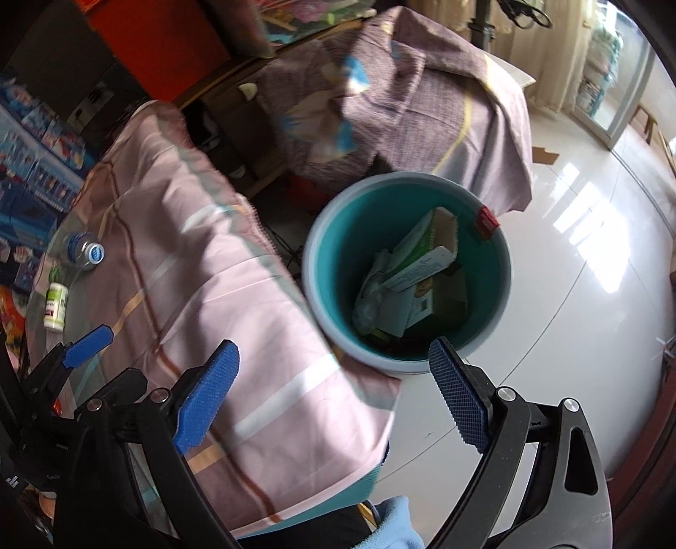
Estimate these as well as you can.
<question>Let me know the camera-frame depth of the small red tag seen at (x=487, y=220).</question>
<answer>approx. 10.2 inches</answer>
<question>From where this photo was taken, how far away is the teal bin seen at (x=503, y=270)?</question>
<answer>approx. 9.4 inches</answer>
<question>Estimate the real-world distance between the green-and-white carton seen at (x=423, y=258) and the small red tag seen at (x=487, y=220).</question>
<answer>approx. 3.7 inches</answer>
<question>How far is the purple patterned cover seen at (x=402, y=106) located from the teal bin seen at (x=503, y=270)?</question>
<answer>approx. 9.0 inches</answer>
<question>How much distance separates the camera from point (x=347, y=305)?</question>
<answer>approx. 17.0 inches</answer>
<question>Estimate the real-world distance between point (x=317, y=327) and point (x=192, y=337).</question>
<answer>approx. 4.7 inches</answer>
